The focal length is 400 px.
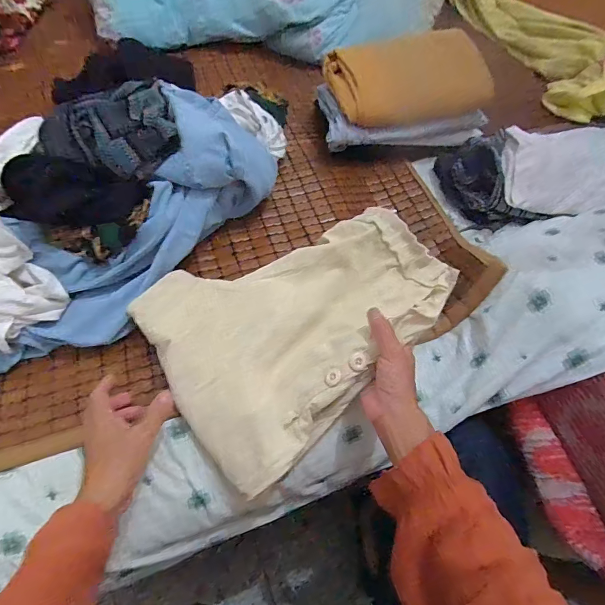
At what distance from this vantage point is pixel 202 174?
51.3 cm

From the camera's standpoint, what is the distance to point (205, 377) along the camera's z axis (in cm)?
45.8

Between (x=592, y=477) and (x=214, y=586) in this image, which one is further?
(x=214, y=586)

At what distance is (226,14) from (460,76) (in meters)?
0.508

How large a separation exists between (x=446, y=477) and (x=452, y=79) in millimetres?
585

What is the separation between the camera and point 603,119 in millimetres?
868

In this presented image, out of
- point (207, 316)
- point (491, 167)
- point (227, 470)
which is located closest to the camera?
point (227, 470)

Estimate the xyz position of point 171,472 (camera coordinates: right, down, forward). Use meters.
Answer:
(-0.146, 0.188, 0.442)

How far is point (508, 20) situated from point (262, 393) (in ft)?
3.819

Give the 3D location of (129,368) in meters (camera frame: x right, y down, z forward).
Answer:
(-0.212, 0.081, 0.489)

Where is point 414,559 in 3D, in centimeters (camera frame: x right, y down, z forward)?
(10.0, 23.0, 35.8)

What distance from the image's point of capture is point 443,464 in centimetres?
36.6

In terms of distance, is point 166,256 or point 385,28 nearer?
point 166,256

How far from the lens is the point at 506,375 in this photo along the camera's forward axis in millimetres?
463

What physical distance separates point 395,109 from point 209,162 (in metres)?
0.328

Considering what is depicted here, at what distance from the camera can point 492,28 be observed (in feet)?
3.482

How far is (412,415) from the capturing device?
395mm

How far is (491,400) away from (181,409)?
35.8 cm

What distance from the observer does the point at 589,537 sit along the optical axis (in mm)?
428

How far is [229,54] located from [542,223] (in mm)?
704

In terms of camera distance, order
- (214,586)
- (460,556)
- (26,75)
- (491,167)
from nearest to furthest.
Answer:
(460,556)
(491,167)
(214,586)
(26,75)

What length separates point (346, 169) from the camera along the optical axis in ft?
2.254

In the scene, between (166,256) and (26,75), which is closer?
(166,256)
